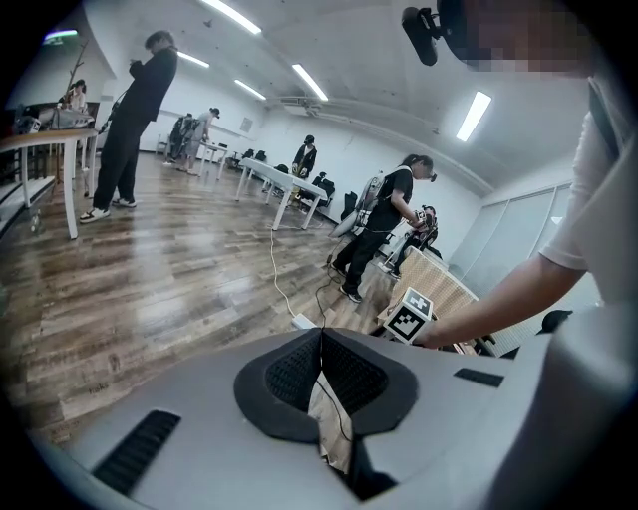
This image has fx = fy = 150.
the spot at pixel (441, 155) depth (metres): 2.48
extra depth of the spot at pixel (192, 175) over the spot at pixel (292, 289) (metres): 1.40
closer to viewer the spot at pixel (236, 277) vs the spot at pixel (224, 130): spot at pixel (236, 277)
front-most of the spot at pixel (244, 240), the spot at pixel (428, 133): spot at pixel (244, 240)
